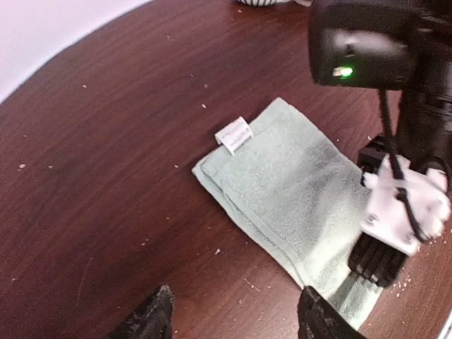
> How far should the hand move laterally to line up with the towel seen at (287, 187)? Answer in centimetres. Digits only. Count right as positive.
5.2
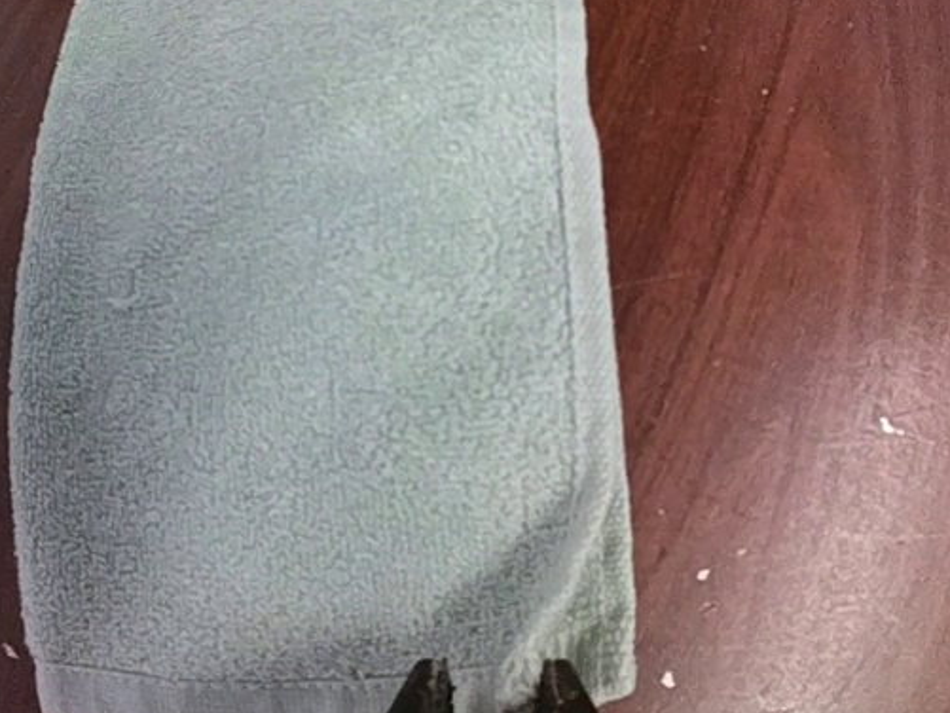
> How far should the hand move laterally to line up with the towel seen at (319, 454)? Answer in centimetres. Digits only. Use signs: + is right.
-3.2
